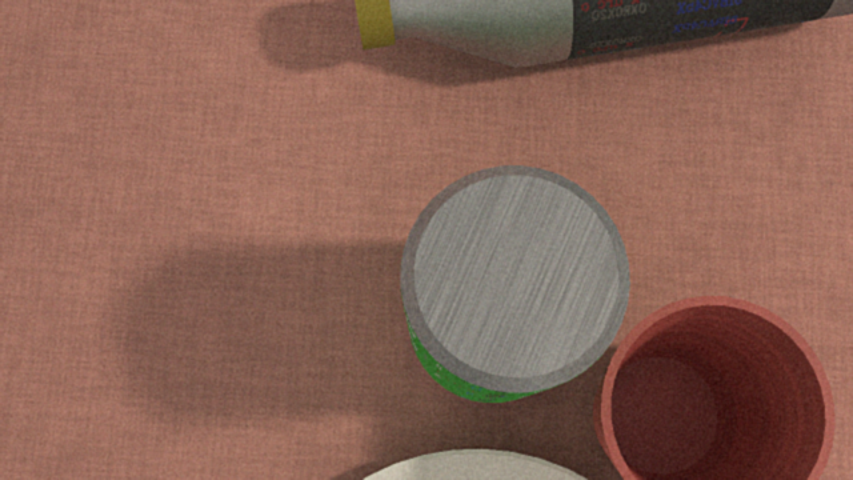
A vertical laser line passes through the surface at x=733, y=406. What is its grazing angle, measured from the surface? ~8°
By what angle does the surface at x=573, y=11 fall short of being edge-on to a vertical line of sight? ~44°
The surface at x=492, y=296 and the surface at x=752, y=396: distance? ~13.3 centimeters
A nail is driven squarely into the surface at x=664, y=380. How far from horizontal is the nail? ~90°
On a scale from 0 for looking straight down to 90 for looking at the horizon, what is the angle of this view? ~11°
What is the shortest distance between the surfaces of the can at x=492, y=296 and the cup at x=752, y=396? ~0.6 centimeters
